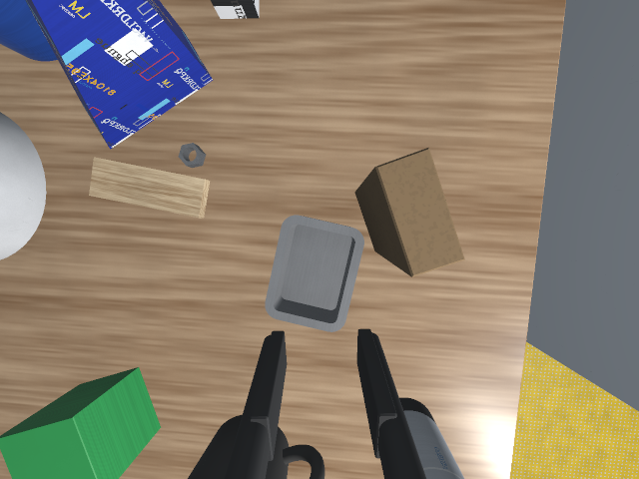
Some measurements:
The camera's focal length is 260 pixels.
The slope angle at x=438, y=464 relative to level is 90°.
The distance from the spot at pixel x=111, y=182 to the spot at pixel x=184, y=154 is 6.3 centimeters.
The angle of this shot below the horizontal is 85°.
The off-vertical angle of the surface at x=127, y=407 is 0°.
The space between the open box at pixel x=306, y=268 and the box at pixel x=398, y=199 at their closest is 0.8 centimeters.
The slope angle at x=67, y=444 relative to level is 0°.
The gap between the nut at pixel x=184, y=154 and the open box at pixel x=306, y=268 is 8.4 centimeters.
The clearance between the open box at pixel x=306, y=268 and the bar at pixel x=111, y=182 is 7.0 centimeters.
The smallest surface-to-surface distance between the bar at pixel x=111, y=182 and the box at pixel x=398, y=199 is 11.7 centimeters.
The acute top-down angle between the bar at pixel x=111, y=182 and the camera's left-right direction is 11°.
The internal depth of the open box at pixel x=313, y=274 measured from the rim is 2.7 centimeters.
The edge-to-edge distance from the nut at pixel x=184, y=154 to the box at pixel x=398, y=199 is 12.3 centimeters.
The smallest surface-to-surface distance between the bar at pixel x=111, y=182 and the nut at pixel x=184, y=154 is 0.7 centimeters.
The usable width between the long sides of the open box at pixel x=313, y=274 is 4.6 centimeters.
